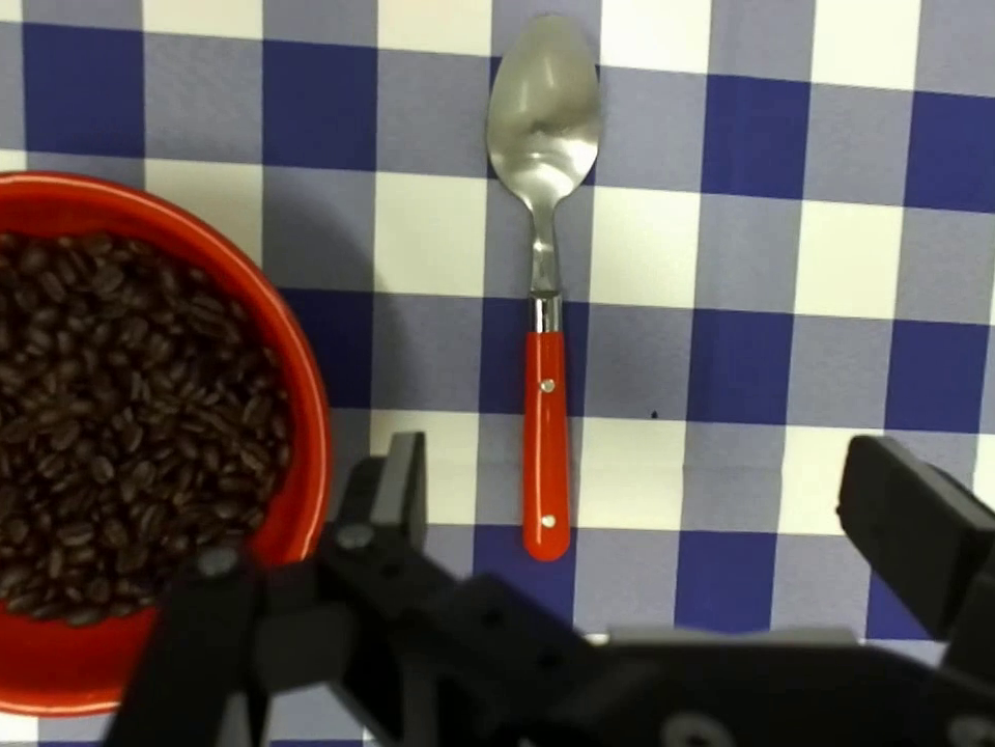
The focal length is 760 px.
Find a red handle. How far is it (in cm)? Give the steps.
Pixel: (544, 385)
Endpoints: (546, 332), (546, 560)
Apparent size = 560 − 332 = 228 px
Physical size ≈ 8.7 cm
Depth = focal length × physical size ÷ apparent size = 760 × 8.7 ÷ 228 = 29.0 cm
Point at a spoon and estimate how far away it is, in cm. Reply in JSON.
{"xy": [544, 107], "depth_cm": 26.8}
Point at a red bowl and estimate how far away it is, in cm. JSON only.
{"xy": [5, 662], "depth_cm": 24.6}
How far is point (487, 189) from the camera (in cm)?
28.3
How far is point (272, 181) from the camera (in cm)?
27.8
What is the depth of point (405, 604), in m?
0.098
